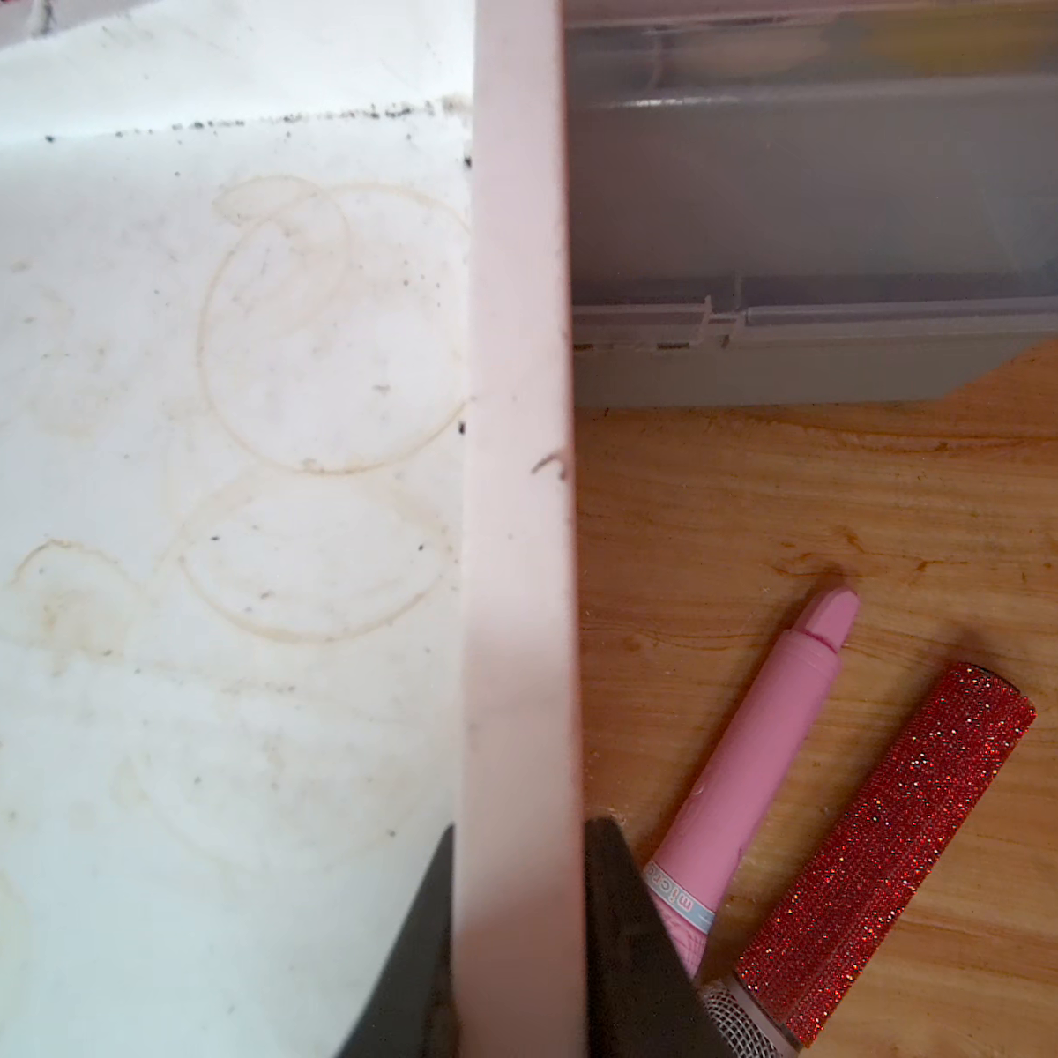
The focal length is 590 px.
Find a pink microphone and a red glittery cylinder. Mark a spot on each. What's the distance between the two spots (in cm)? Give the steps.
Pink microphone: pixel (715, 824), depth ≈ 28.7 cm
Red glittery cylinder: pixel (821, 935), depth ≈ 26.9 cm
Offset across the image ≈ 5.7 cm
Depth offset = 28.7 - 26.9 = 1.8 cm
Distance = √(offset across the image² + depth offset²) = √(5.7² + 1.8²) = 6.0 cm
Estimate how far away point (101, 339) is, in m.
0.127
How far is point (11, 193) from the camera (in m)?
0.141
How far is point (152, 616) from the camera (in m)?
0.111
